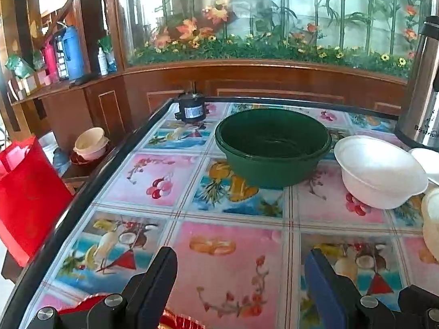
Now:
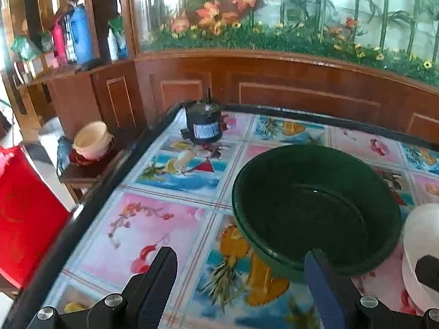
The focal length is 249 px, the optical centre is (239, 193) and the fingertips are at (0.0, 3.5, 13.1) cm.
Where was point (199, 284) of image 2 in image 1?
[196, 194]
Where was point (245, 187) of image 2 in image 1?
[223, 131]
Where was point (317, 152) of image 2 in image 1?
[275, 112]
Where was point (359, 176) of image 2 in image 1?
[303, 125]
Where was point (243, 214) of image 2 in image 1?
[223, 141]
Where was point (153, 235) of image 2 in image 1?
[161, 173]
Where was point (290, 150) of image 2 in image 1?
[255, 111]
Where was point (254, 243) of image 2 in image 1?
[235, 155]
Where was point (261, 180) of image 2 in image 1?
[236, 127]
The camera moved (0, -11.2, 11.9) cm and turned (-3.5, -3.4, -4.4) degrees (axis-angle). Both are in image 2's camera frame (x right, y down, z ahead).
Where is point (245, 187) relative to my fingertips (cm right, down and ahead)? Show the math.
Same point in image 1: (223, 131)
Lens distortion: small
With the camera's turn undone = (223, 131) rotated by (3.5, 3.4, 4.4) degrees = (243, 114)
Shift in y = 114 - 187 = -73 px
Pixels from centre = 114 - 193 = -79 px
Depth = (focal length * move down - pixels from centre * move ahead) / shift = (249 * (-11.2) - (-79) * 11.9) / (-73) = (-2788.8 - (-940.1)) / (-73) = -1848.7 / (-73) = 25.3 cm
Right of the camera = (x - centre x) * depth / focal length = (245 - 239) * 25.3 / 249 = 0.6 cm
Down from the camera = (y - centre y) * depth / focal length = (187 - 193) * 25.3 / 249 = -0.6 cm
From the fingertips = (right, down, depth) - fingertips = (0.6, -0.6, 25.3) - (0.0, 3.5, 13.1) = (0.6, -4.1, 12.2) cm
Would the fingertips close on that exact spot? no
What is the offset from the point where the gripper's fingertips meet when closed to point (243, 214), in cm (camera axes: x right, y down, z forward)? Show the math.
Same point in image 1: (223, 141)
Lens distortion: small
With the camera's turn undone = (223, 141) rotated by (3.5, 3.4, 4.4) degrees = (242, 124)
Shift in y = 124 - 214 = -90 px
Pixels from centre = 124 - 193 = -69 px
Depth = (focal length * move down - pixels from centre * move ahead) / shift = (249 * (-11.2) - (-69) * 11.9) / (-90) = (-2788.8 - (-821.1)) / (-90) = -1967.7 / (-90) = 21.9 cm
Right of the camera = (x - centre x) * depth / focal length = (243 - 239) * 21.9 / 249 = 0.4 cm
Down from the camera = (y - centre y) * depth / focal length = (214 - 193) * 21.9 / 249 = 1.8 cm
From the fingertips = (right, down, depth) - fingertips = (0.4, 1.8, 21.9) - (0.0, 3.5, 13.1) = (0.4, -1.7, 8.8) cm
Would the fingertips close on that exact spot? no
